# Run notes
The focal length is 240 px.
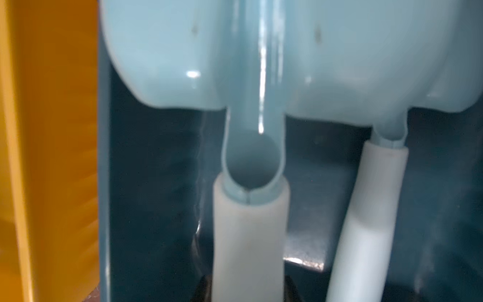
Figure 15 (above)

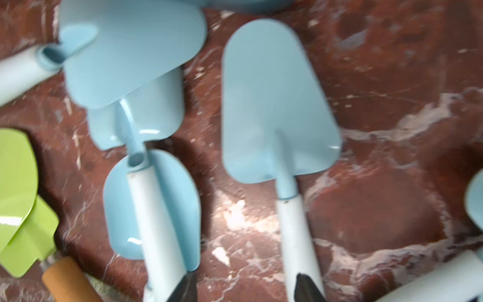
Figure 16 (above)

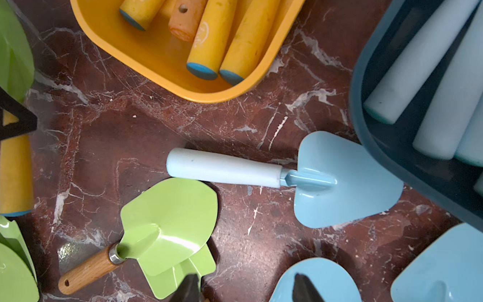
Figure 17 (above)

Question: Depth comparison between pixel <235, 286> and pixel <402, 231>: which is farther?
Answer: pixel <235, 286>

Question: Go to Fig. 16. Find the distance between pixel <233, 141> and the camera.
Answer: around 0.159 m

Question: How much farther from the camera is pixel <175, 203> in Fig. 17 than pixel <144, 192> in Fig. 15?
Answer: 0.122 m

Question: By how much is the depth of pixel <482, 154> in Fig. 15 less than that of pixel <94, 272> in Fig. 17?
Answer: 0.138 m

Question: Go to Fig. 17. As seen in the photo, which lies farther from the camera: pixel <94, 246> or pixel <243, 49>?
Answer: pixel <94, 246>

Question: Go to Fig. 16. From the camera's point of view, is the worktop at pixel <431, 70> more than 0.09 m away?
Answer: yes

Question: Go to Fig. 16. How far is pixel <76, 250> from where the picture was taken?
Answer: around 0.213 m

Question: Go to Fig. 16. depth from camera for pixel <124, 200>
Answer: around 0.177 m

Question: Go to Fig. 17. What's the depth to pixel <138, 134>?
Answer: around 0.251 m

